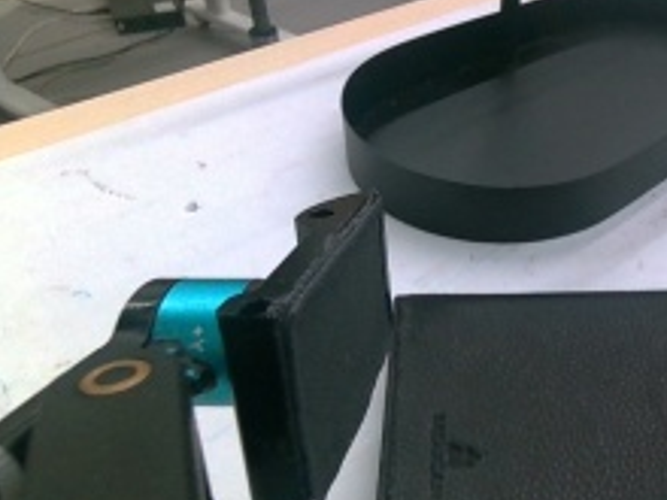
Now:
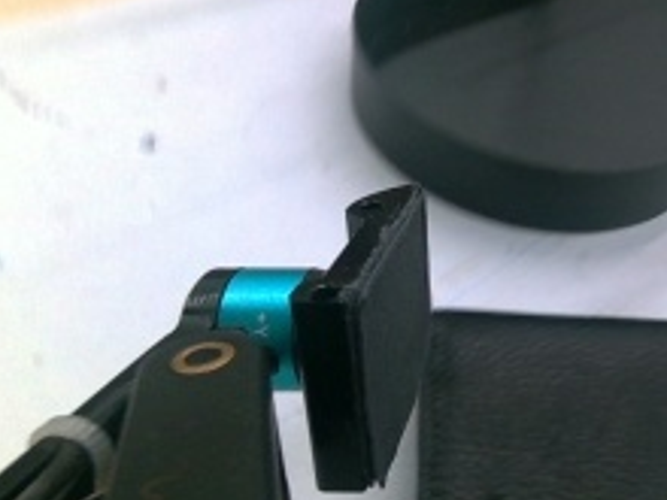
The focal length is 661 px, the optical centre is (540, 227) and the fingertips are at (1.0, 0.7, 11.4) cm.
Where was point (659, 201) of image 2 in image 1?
[595, 211]
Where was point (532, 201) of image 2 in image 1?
[485, 217]
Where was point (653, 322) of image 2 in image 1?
[594, 294]
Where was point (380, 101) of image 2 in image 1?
[368, 159]
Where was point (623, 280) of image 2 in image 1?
[566, 273]
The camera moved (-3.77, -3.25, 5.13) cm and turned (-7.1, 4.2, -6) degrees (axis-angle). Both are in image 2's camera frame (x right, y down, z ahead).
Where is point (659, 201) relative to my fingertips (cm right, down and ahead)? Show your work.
In image 1: (595, 211)
Lens distortion: small
With the camera's turn undone = (595, 211) rotated by (7.1, -4.2, 6) degrees = (552, 132)
Disparity in x = 552 − 659 = -107 px
Pixels from centre = 552 − 540 = 12 px
Depth = (focal length × move right − pixels from centre × move ahead) ÷ disparity = (661 × (-3.77) − 12 × 5.13) ÷ (-107) = (-2491.97 − 61.56) ÷ (-107) = -2553.53 ÷ (-107) = 23.9 cm
Right of the camera = (x − centre x) × depth ÷ focal length = (659 − 540) × 23.9 ÷ 661 = 4.3 cm
Down from the camera = (y − centre y) × depth ÷ focal length = (201 − 227) × 23.9 ÷ 661 = -0.9 cm
From the fingertips = (right, down, depth) − fingertips = (4.3, -0.9, 23.9) − (1.0, 0.7, 11.4) = (3.3, -1.6, 12.5) cm
Between the fingers? no
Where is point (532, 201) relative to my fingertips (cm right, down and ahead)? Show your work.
In image 1: (485, 217)
Lens distortion: small
With the camera's turn undone = (485, 217) rotated by (7.1, -4.2, 6) degrees = (441, 126)
Disparity in x = 441 − 532 = -91 px
Pixels from centre = 441 − 540 = -99 px
Depth = (focal length × move right − pixels from centre × move ahead) ÷ disparity = (661 × (-3.77) − (-99) × 5.13) ÷ (-91) = (-2491.97 − (-507.87)) ÷ (-91) = -1984.1 ÷ (-91) = 21.8 cm
Right of the camera = (x − centre x) × depth ÷ focal length = (532 − 540) × 21.8 ÷ 661 = -0.3 cm
Down from the camera = (y − centre y) × depth ÷ focal length = (201 − 227) × 21.8 ÷ 661 = -0.9 cm
From the fingertips = (right, down, depth) − fingertips = (-0.3, -0.9, 21.8) − (1.0, 0.7, 11.4) = (-1.3, -1.6, 10.4) cm
Between the fingers? no
